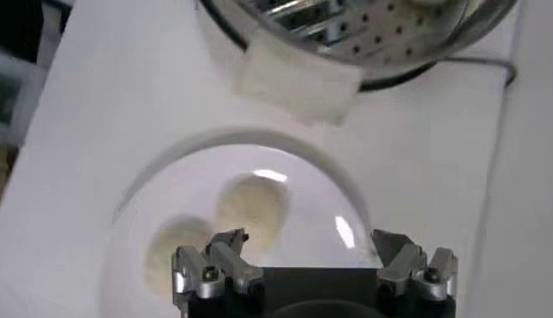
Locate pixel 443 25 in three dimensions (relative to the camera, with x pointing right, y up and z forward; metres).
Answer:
(0.157, 0.126, 0.305)

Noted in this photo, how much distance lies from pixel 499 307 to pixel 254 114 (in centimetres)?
39.9

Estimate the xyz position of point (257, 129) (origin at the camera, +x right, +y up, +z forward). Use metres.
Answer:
(-0.024, 0.038, 0.429)

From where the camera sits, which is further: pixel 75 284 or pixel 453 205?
pixel 453 205

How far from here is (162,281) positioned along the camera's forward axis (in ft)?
1.29

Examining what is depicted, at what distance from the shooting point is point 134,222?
38.5 cm

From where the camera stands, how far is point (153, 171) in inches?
16.12

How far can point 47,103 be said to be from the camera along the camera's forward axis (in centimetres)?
40.1

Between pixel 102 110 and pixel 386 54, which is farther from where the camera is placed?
pixel 102 110

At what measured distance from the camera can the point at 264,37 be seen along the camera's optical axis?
229mm

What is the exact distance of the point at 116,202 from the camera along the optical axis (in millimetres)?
401

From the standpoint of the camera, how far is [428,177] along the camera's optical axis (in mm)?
457

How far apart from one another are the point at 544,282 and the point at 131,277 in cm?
46.9

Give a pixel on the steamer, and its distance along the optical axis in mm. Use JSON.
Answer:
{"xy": [351, 18], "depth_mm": 303}

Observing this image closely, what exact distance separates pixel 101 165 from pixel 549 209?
53.2 cm

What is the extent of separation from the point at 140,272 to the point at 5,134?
747 millimetres

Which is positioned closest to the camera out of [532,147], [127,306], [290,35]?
[290,35]

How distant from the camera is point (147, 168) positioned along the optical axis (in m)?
0.41
